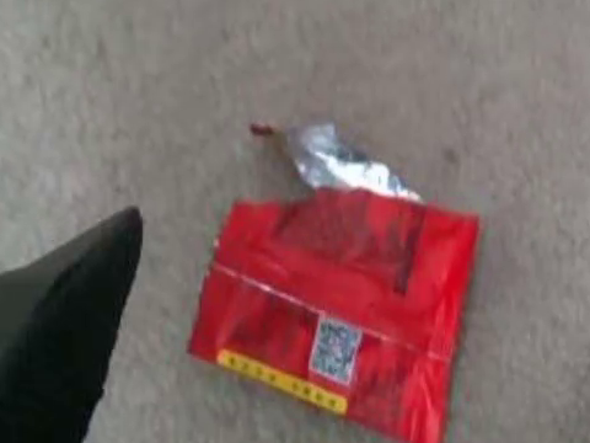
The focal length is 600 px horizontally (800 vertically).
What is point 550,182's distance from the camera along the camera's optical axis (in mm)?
169

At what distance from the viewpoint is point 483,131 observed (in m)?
0.177

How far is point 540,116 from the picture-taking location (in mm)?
175

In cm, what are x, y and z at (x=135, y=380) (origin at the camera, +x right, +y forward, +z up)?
(-4.5, 17.6, -3.4)

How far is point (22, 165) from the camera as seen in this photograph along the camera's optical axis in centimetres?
20.2

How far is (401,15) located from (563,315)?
88mm

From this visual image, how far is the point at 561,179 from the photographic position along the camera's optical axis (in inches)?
6.64

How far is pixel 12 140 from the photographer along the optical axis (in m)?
0.205

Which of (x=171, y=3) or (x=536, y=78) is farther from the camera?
(x=171, y=3)

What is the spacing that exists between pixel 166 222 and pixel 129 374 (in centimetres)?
3.6

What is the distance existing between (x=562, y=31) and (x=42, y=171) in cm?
17.0

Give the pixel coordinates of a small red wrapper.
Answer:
[334,319]

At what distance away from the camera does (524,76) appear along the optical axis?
7.09 inches

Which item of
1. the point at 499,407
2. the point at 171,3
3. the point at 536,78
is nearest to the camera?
the point at 499,407

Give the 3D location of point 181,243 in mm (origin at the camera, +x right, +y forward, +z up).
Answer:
(-34, 185, -5)

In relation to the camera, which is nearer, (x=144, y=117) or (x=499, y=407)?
(x=499, y=407)

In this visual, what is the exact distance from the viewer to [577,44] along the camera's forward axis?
0.180 m

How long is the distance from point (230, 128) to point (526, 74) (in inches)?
3.70
